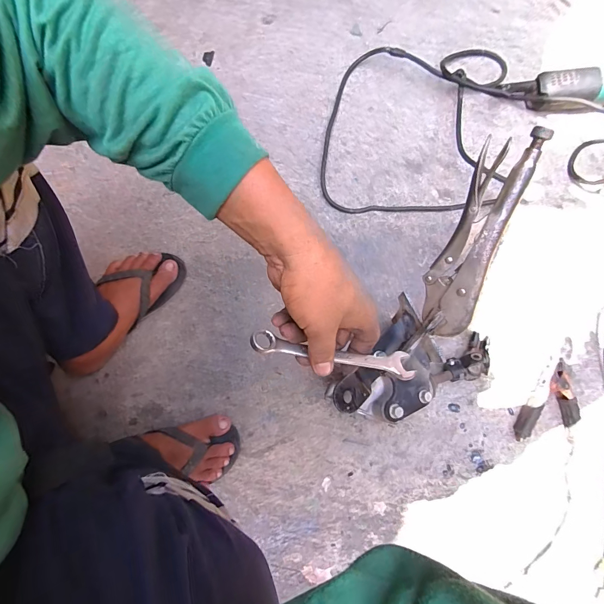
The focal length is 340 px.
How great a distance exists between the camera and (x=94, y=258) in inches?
24.41

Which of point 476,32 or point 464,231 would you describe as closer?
point 464,231

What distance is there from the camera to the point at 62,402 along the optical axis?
60.1 cm

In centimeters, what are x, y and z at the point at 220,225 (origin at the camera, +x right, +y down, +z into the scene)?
(-14.7, -13.9, 62.1)

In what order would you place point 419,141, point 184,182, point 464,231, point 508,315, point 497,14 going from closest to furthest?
point 184,182
point 464,231
point 508,315
point 419,141
point 497,14

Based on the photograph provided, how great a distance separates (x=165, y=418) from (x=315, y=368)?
38.6 cm

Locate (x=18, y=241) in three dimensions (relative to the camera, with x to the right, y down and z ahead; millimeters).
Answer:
(-260, -55, 314)

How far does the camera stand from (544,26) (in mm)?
727

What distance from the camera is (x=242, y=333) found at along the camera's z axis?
599 millimetres

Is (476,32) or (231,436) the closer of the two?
(231,436)

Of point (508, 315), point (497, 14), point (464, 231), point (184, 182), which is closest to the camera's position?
point (184, 182)

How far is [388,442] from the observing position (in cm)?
56.0

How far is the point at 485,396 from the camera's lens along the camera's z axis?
1.880 feet

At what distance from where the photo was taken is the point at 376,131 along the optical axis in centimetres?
66.1

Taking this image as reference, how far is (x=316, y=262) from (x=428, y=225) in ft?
1.490

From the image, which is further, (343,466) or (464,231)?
(343,466)

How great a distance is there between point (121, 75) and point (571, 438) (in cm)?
74.0

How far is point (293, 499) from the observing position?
55.2cm

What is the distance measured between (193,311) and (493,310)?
0.523m

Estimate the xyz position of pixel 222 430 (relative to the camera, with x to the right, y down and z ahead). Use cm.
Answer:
(-12.6, 20.3, 54.2)

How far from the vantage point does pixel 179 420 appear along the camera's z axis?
0.568 meters

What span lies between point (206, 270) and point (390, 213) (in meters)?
0.350

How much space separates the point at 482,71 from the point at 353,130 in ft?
0.989
